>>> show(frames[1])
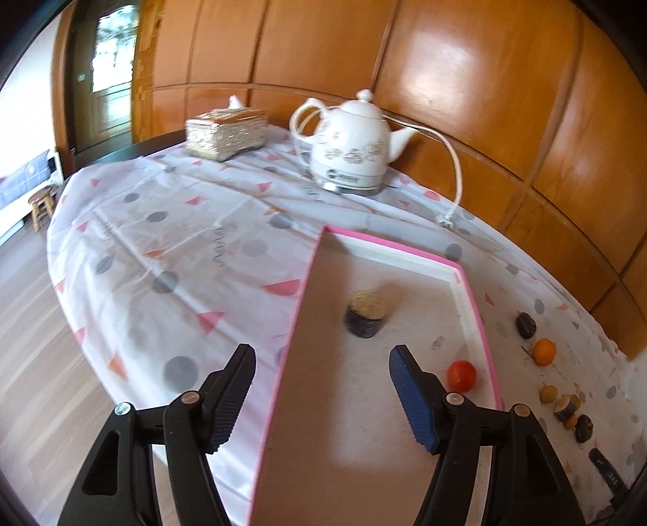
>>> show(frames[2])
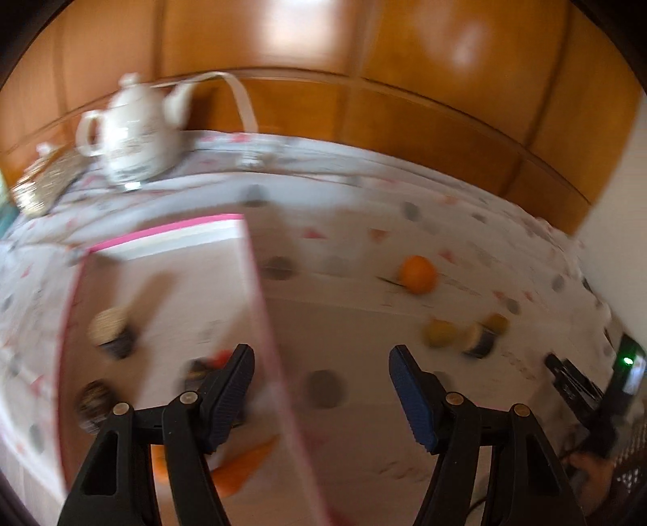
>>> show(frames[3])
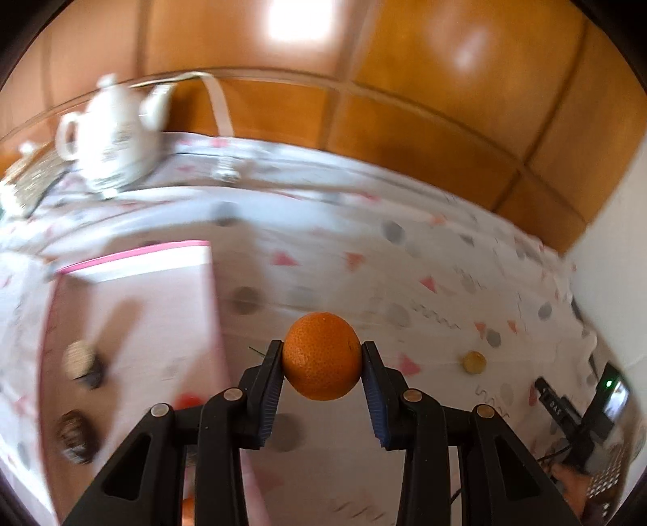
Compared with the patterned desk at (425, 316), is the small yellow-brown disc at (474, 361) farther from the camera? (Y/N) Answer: N
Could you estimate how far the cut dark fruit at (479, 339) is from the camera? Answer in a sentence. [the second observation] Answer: The cut dark fruit at (479, 339) is at a depth of 0.193 m.
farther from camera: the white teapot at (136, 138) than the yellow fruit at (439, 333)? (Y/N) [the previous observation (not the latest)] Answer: Y
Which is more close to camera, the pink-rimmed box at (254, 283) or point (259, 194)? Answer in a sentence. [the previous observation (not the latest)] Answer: Depth-wise, of the pink-rimmed box at (254, 283) and point (259, 194), the nearer is the pink-rimmed box at (254, 283).
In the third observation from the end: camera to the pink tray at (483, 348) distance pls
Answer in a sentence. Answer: As far as I can tell, the pink tray at (483, 348) is 0.200 m from the camera.
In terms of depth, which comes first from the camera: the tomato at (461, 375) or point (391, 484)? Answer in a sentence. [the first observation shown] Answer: Comparing the tomato at (461, 375) and point (391, 484), the smaller distance from the camera belongs to point (391, 484).
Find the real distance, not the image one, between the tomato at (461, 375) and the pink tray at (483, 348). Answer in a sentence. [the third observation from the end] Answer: The distance from the tomato at (461, 375) to the pink tray at (483, 348) is 0.046 m.
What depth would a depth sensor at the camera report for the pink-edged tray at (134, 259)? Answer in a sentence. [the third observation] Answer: In camera coordinates, the pink-edged tray at (134, 259) has a depth of 0.190 m.
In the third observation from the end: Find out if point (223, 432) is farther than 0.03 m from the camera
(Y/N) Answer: Y
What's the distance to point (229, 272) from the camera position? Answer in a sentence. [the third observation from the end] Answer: The distance from the camera to point (229, 272) is 0.241 m.
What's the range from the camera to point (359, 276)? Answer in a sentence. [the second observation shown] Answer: Point (359, 276) sits 0.247 m from the camera.
